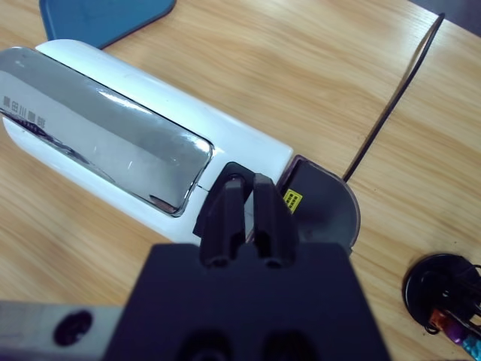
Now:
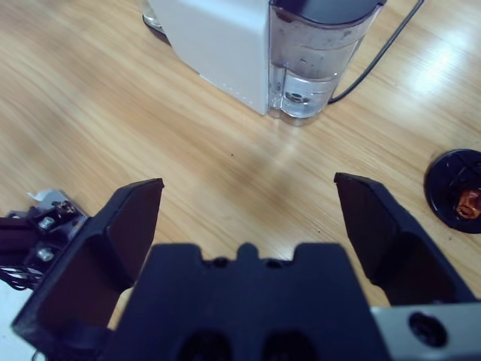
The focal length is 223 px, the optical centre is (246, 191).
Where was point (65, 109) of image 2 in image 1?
[60, 237]
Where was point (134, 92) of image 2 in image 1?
[122, 216]
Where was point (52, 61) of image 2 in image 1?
[32, 184]
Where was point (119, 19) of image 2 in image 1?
hidden
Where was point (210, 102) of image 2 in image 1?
hidden
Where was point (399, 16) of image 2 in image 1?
[379, 104]
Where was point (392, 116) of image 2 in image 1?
[372, 223]
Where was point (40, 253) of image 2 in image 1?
out of view
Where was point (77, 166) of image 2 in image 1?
[87, 292]
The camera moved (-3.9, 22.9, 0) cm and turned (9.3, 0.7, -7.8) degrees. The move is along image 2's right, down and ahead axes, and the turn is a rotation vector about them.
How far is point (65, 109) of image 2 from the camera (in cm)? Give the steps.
Match in image 1: (60, 237)
Lens distortion: small
Corrected for the turn = (60, 237) rotated by (-9.3, -0.7, 7.8) degrees = (41, 249)
Parallax in y = 249 − 109 = 140 px
Pixels from centre = 249 − 191 = 58 px
Depth = (focal length × move down − pixels from centre × move ahead) ÷ parallax = (223 × 22.9 − 58 × 0) ÷ 140 = (5106.7 − 0) ÷ 140 = 5106.7 ÷ 140 = 36.5 cm
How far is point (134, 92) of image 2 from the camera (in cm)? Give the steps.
Match in image 1: (122, 216)
Lens distortion: small
Corrected for the turn = (122, 216) rotated by (-9.3, -0.7, 7.8) degrees = (110, 236)
Parallax in y = 236 − 92 = 144 px
Pixels from centre = 236 − 191 = 45 px
Depth = (focal length × move down − pixels from centre × move ahead) ÷ parallax = (223 × 22.9 − 45 × 0) ÷ 144 = (5106.7 − 0) ÷ 144 = 5106.7 ÷ 144 = 35.5 cm
